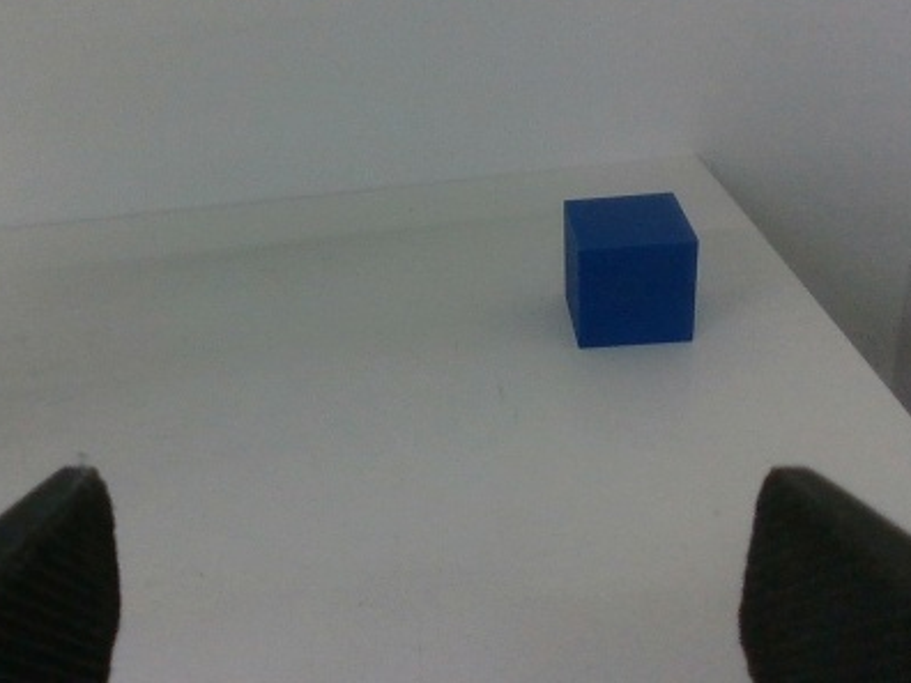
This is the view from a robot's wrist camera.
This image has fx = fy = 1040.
**I'd like to know the width of the small matte deep-blue cube.
(a) 11 centimetres (b) 5 centimetres (c) 44 centimetres (d) 22 centimetres**
b

**depth of the small matte deep-blue cube
(a) 45 centimetres (b) 21 centimetres (c) 93 centimetres**
a

